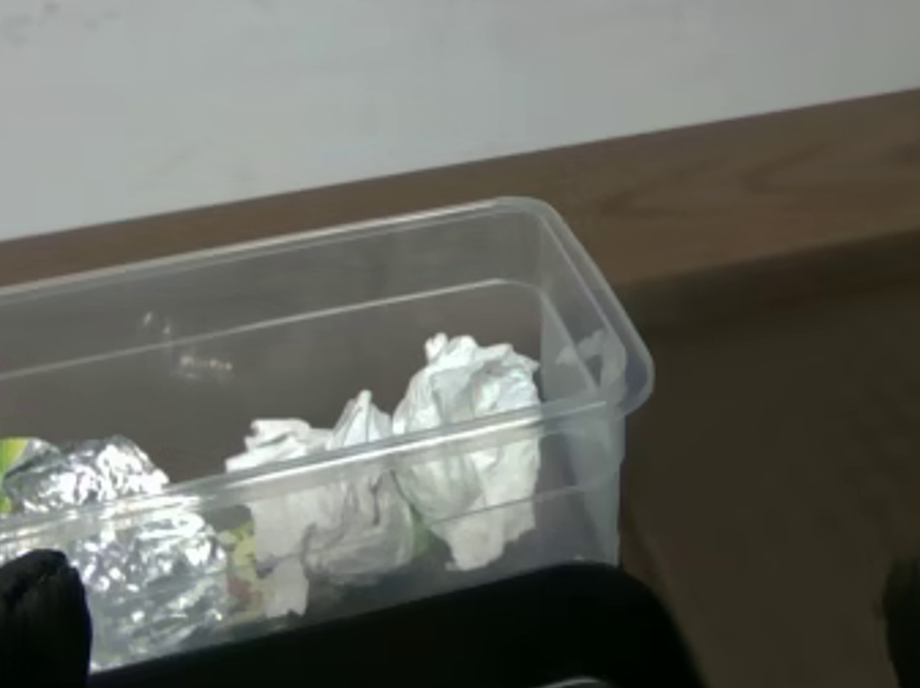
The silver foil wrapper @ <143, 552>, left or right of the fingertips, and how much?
left: 87 millimeters
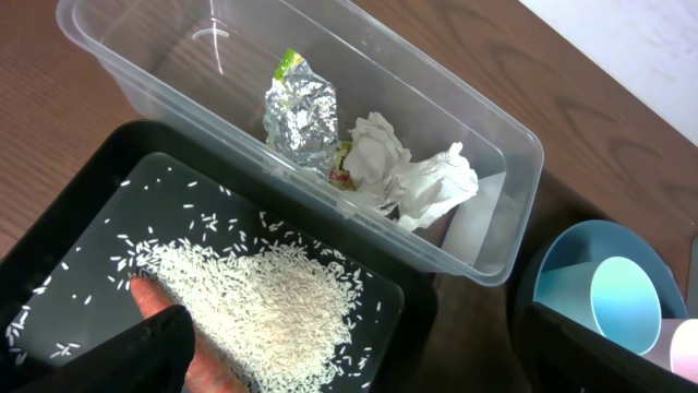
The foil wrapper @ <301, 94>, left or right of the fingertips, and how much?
left: 40 millimeters
